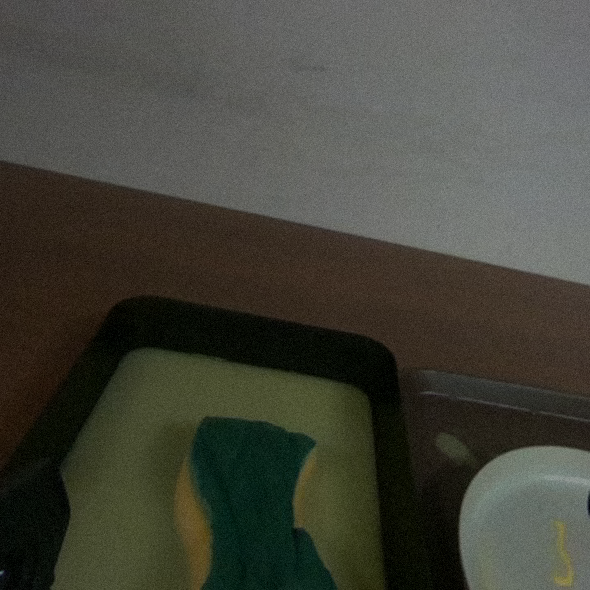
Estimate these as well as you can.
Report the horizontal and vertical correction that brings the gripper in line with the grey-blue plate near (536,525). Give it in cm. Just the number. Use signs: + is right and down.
12.1, 18.6
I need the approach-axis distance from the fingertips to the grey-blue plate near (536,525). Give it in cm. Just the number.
15.0
